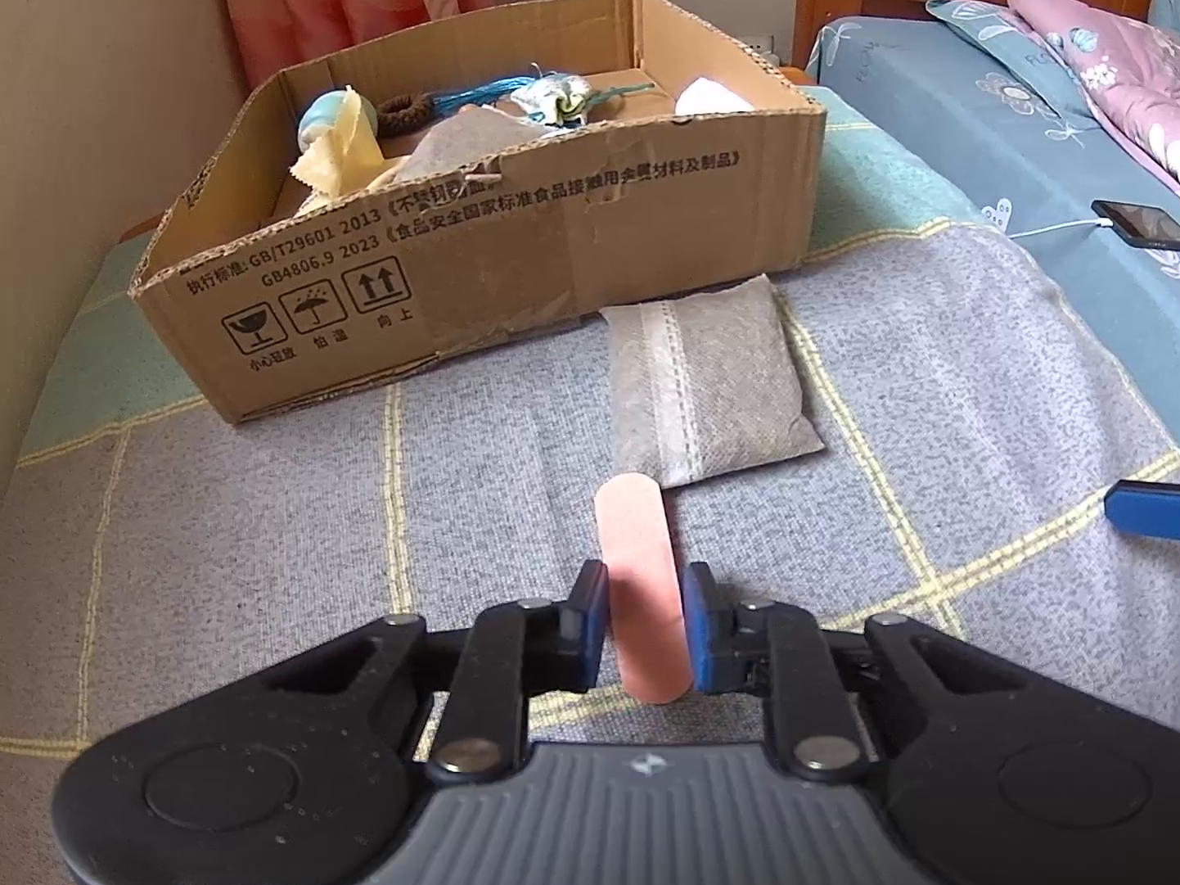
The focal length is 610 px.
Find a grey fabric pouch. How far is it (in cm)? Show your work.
Position in the image: (702, 374)
Endpoints: (612, 403), (792, 366)
Size in the image = √((792 − 612)² + (403 − 366)²) = 184 px
Actual size ≈ 6.1 cm
Depth = focal length × actual size / size in the image = 610 × 6.1 / 184 = 20.2 cm
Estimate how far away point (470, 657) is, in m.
0.082
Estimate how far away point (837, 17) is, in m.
0.884
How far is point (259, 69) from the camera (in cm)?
53.9
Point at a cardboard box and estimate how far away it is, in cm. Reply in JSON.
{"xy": [279, 311], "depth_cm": 17.6}
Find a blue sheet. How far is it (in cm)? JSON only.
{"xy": [1166, 304], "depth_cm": 42.2}
